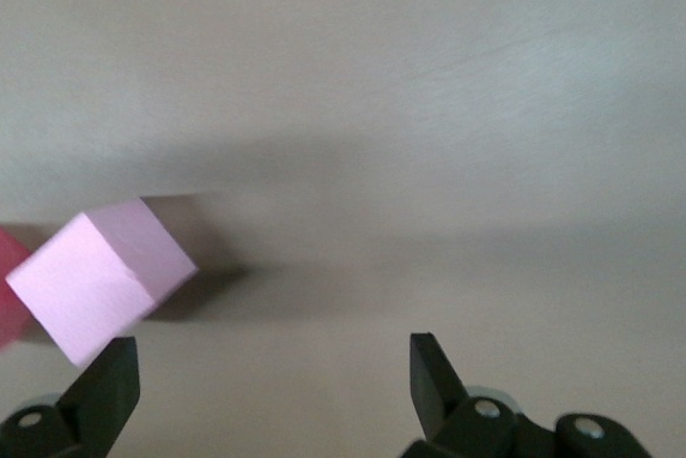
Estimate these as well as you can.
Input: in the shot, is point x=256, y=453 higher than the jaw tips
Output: No.
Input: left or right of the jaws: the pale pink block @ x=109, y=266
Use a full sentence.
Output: With the gripper as reference, the pale pink block @ x=109, y=266 sits to the left.
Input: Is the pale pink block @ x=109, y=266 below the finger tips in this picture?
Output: No.
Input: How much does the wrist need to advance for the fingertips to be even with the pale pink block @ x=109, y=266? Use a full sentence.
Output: Projected onto the approach axis, the distance from the fingertips to the pale pink block @ x=109, y=266 comes to 7.7 centimeters.
